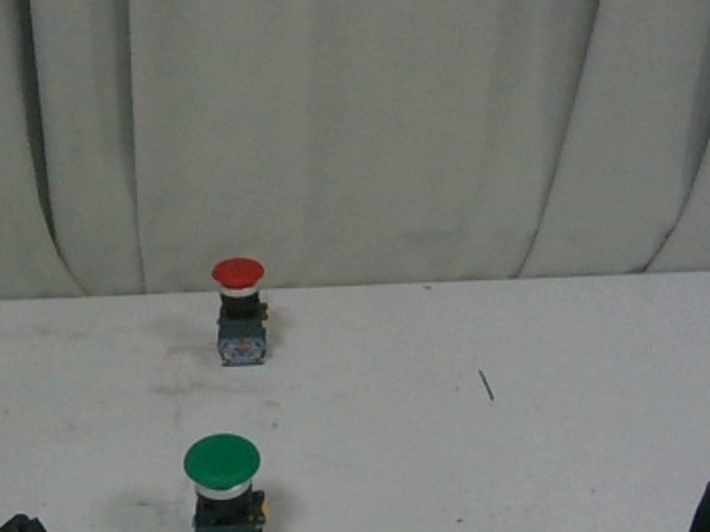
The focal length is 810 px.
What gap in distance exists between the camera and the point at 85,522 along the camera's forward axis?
44.8 centimetres

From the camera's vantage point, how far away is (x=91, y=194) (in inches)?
24.90

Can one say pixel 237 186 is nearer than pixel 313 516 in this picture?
No

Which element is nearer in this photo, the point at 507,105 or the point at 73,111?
the point at 73,111

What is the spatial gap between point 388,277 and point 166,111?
0.240 metres

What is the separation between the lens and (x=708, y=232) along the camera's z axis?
2.413 ft

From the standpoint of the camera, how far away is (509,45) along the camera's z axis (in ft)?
2.036

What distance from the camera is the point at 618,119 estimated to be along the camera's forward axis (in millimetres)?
658

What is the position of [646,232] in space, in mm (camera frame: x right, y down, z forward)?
(250, -27, 726)

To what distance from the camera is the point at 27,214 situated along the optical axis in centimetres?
63.0

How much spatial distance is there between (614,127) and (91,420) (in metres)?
0.455

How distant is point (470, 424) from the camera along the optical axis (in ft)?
1.797

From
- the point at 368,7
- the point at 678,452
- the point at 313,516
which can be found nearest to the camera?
the point at 313,516

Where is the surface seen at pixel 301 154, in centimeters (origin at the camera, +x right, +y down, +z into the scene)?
(-4.2, -8.6, 63.0)

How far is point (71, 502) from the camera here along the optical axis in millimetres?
463

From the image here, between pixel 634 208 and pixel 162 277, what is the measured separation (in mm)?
405

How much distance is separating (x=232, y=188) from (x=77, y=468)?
0.256m

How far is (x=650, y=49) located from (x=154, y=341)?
0.436 metres

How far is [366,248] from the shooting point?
0.694 m

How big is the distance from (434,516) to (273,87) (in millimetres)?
327

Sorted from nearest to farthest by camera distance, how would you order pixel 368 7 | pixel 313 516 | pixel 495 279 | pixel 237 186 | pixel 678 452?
pixel 313 516 → pixel 678 452 → pixel 368 7 → pixel 237 186 → pixel 495 279

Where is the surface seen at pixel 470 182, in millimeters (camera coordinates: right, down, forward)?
(92, -66, 669)

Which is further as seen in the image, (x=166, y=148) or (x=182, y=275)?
(x=182, y=275)
